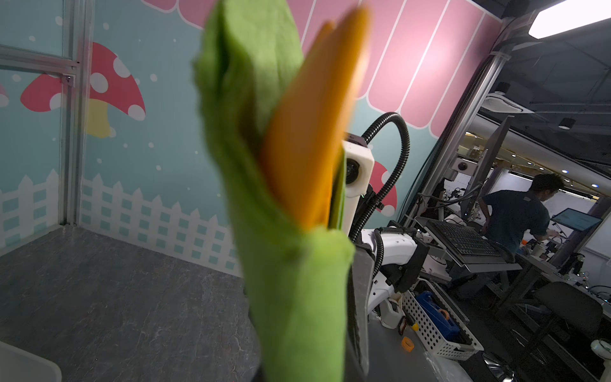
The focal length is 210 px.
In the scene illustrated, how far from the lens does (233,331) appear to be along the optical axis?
0.555 meters

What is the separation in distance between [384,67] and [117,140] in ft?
2.569

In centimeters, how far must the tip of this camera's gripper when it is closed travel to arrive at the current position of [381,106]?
61.0

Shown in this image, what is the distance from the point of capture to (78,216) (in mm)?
684

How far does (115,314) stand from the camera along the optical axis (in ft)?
1.605

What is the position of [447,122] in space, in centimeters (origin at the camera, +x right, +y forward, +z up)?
(40.9, 63.0, 17.1)

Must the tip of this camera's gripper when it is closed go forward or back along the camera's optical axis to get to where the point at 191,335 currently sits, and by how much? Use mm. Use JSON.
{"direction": "forward", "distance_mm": 417}

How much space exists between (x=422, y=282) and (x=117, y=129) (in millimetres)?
1222

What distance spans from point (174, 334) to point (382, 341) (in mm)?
603

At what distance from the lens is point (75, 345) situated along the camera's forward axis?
0.419 metres

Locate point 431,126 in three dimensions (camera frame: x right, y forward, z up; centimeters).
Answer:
(36.1, 63.1, 16.1)

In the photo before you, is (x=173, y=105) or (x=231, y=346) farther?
(x=173, y=105)

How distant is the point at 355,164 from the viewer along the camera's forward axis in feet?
0.486

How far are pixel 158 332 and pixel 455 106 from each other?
0.940m

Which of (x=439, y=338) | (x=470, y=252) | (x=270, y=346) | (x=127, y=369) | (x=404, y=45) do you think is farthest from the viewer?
(x=439, y=338)

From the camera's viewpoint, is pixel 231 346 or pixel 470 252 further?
pixel 470 252

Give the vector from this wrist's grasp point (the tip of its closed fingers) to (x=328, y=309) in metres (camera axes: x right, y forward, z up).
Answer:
(0.007, -0.030, 0.016)

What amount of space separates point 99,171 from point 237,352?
0.639 m

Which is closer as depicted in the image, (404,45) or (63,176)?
(404,45)

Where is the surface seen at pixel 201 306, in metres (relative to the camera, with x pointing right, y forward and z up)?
(-0.292, 0.579, -0.310)

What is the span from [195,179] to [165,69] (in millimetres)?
287

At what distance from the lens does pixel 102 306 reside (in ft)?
1.618

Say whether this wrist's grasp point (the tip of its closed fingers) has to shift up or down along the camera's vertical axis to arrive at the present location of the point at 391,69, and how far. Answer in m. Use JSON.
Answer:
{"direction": "up", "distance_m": 0.343}

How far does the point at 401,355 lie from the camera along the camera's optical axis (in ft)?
2.207

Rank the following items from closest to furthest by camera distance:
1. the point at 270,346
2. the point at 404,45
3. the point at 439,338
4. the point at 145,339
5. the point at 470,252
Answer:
the point at 270,346
the point at 145,339
the point at 404,45
the point at 470,252
the point at 439,338

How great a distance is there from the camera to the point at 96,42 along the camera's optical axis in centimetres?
54.6

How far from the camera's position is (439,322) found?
739 mm
